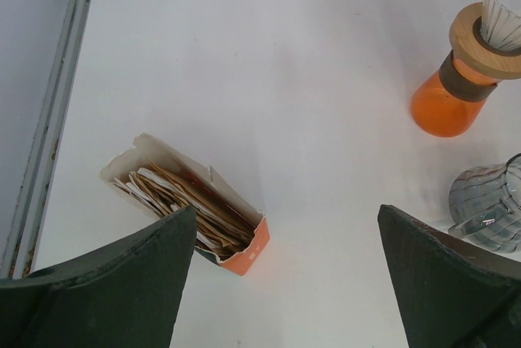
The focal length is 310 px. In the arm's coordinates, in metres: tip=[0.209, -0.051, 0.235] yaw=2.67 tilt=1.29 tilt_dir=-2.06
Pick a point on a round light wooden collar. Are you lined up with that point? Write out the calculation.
Round light wooden collar: at (499, 67)
Where the gripper would land, going straight down: (284, 269)
Offset right in the picture ~ 0.214 m
Offset up in the picture ~ 0.177 m
Picture right, in the arm's axes = (cos(yaw), sin(yaw)) = (cos(2.67), sin(2.67)) = (-0.891, 0.454)
Picture up, in the arm's axes = (-sin(yaw), cos(yaw)) = (-0.454, -0.891)
Move = offset right * picture right + offset up * picture up = 0.214 * (-0.891, 0.454) + 0.177 * (-0.454, -0.891) = (-0.271, -0.061) m
New position = tip + move = (0.209, -0.051) + (-0.271, -0.061) = (-0.062, -0.112) m
Distance to move = sqrt((-0.271)**2 + (-0.061)**2) = 0.278 m
Lined up (within 0.02 m)? 0.278 >= 0.02, so no
